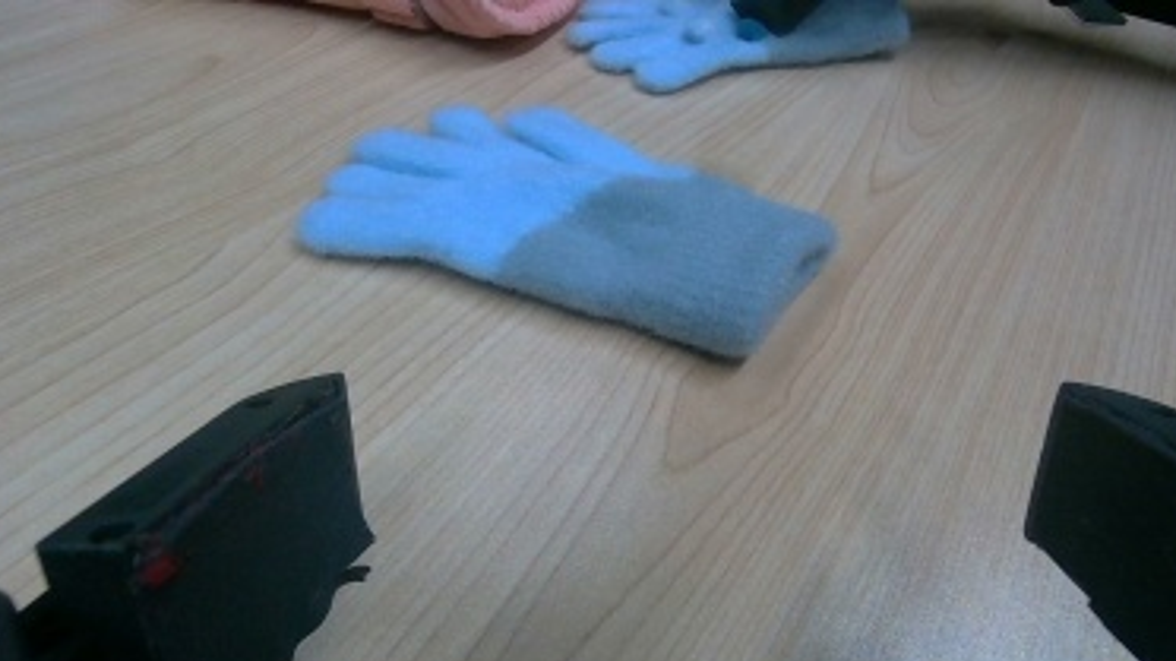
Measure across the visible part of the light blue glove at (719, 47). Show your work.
Physical span ≈ 13.2 cm
Opposite edges: (573, 47), (899, 47)
Span in the image = 899 - 573 = 326 px
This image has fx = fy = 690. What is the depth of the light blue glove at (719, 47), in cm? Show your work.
Distance from the camera = focal length × physical span / span in the image = 690 × 13.2 / 326 = 27.9 cm
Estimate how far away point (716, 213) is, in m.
0.18
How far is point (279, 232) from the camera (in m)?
0.18
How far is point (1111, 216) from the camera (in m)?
0.22
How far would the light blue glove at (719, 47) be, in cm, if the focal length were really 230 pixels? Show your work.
Distance from the camera = focal length × physical span / span in the image = 230 × 13.2 / 326 = 9.3 cm
